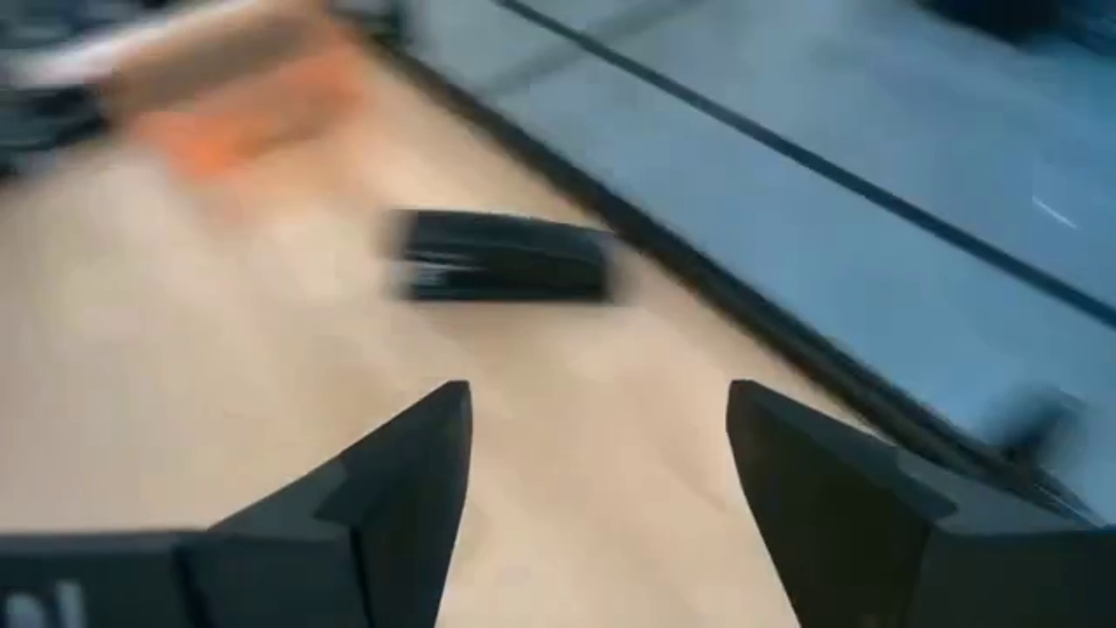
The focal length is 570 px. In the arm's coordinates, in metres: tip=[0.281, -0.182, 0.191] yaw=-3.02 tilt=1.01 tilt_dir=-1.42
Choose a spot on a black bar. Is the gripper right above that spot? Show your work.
Black bar: pixel (501, 257)
Spot straight below the gripper: (599, 605)
Gap right in the image ≈ -0.055 m
Gap up in the image ≈ 0.196 m
Image right, in the arm's axes = (cos(yaw), sin(yaw)) = (cos(-3.02), sin(-3.02)) = (-0.993, -0.121)
Image up, in the arm's axes = (-sin(yaw), cos(yaw)) = (0.121, -0.993)
Move = gap right · image right + gap up · image up = -0.055 · (-0.993, -0.121) + 0.196 · (0.121, -0.993) = (0.078, -0.188) m
Goal = tip + move = (0.281, -0.182) + (0.078, -0.188) = (0.359, -0.370) m
Length of the move = √(0.078² + (-0.188)²) = 0.204 m
Lined up (within 0.02 m)? 0.204 ≥ 0.02, so no
